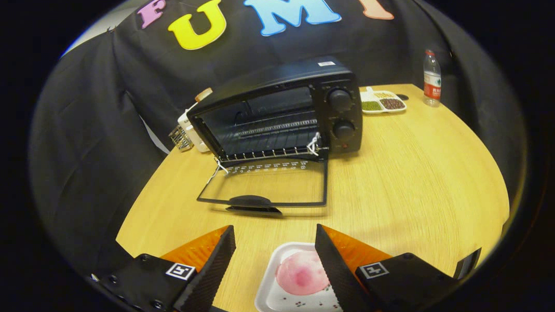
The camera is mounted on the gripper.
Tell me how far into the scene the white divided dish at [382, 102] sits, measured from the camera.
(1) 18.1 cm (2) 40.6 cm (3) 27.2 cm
(2)
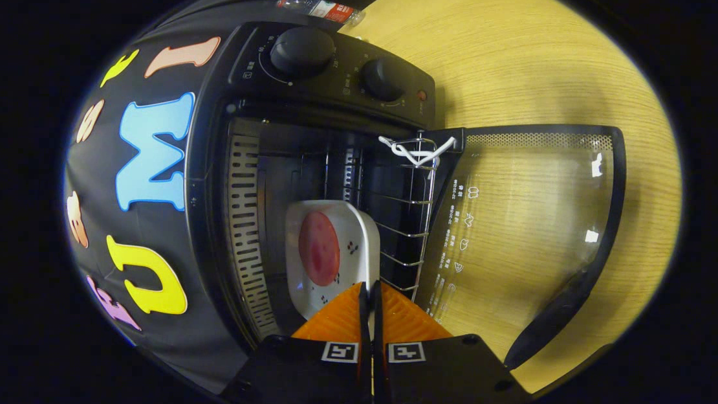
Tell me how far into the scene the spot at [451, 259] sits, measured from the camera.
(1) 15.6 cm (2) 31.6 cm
(1)
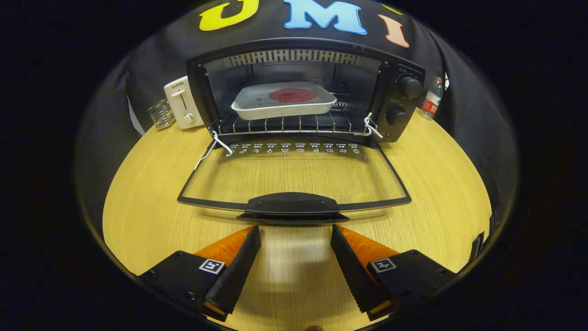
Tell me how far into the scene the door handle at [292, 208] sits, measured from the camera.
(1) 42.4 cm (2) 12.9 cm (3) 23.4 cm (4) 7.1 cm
(2)
